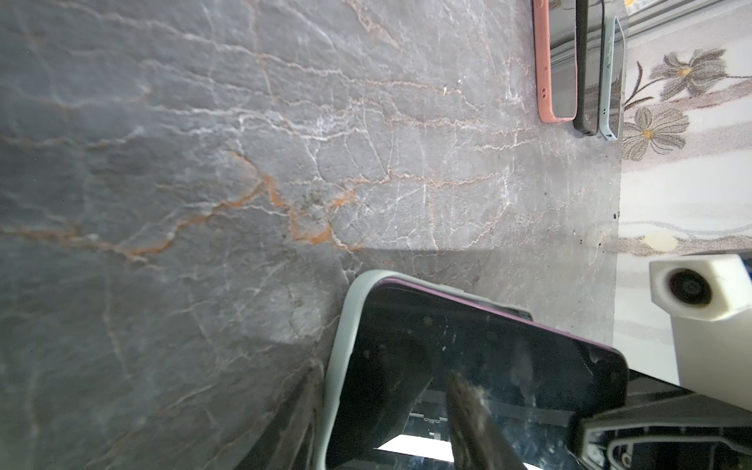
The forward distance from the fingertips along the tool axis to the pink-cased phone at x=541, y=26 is 195 millimetres.
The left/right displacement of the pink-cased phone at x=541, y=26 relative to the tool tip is 130 millimetres right.
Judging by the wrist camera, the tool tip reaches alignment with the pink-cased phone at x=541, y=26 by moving up.
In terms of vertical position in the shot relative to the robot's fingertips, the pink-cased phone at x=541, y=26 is further up.
